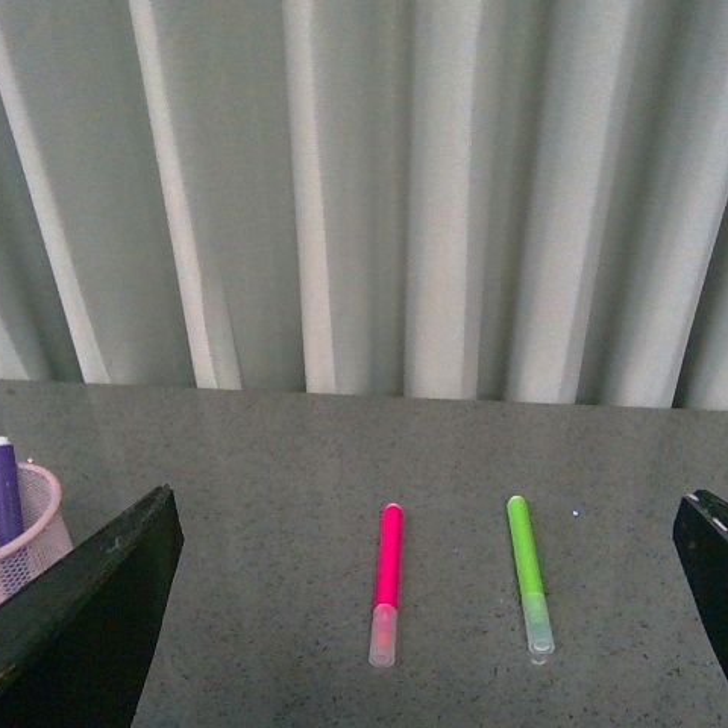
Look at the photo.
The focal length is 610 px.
Tap the purple pen at (x=0, y=458) on its right side, camera view. Does the purple pen at (x=0, y=458) end up farther or closer, relative to the pink pen at (x=392, y=516)?
farther
If tape were laid horizontally from the left edge of the picture, which would it reach using less tape, the purple pen at (x=0, y=458) or the pink pen at (x=392, y=516)?
the purple pen
